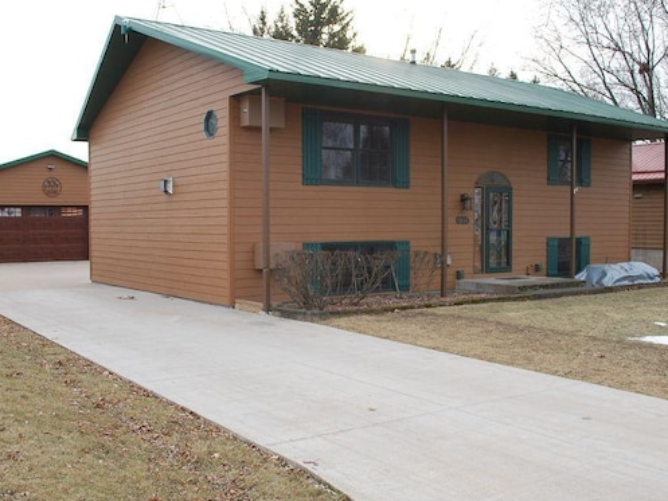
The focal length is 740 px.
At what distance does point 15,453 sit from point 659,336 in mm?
7719

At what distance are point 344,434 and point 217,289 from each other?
24.8ft

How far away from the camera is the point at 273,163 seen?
12.3m

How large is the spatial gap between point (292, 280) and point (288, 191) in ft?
7.14

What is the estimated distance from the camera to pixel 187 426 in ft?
16.9

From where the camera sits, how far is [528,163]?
1620 cm

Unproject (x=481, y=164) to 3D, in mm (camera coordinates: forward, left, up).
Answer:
(15285, -3046, 1773)

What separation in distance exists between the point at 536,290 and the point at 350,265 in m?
4.53

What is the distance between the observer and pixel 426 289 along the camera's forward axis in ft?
47.0

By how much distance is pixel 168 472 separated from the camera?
13.7ft

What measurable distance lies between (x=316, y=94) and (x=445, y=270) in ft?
12.4

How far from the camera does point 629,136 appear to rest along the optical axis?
1804 cm

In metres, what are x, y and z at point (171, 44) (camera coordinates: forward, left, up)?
(13.71, 3.00, 3.80)

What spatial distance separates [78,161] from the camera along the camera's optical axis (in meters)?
28.1

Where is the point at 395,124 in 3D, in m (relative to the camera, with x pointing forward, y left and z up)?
(13.88, -1.16, 2.36)

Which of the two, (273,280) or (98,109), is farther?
(98,109)

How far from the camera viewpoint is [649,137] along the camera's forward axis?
60.9 ft

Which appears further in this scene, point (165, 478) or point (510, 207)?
point (510, 207)

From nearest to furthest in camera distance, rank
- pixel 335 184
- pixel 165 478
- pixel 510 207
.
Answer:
pixel 165 478 < pixel 335 184 < pixel 510 207

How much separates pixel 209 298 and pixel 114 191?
521 centimetres

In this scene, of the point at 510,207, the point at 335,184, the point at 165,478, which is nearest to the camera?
the point at 165,478

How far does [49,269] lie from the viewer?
2265cm

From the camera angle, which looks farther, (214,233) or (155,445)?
(214,233)
